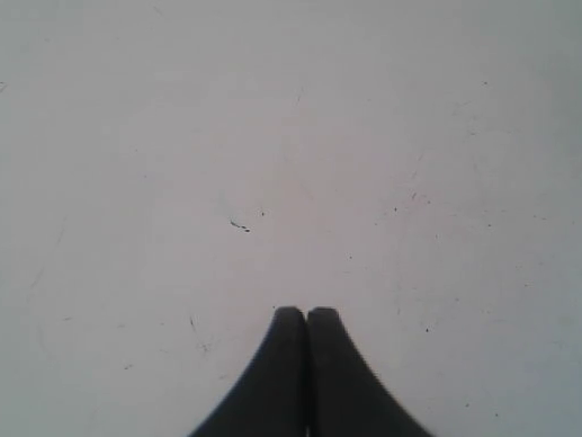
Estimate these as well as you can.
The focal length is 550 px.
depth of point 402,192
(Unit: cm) 34.3 centimetres.
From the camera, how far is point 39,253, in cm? 31.8 centimetres.
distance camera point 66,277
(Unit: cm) 30.6 centimetres.
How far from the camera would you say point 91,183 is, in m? 0.358 metres.
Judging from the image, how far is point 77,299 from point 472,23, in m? 0.415 metres.
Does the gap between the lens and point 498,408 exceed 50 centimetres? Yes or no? No.
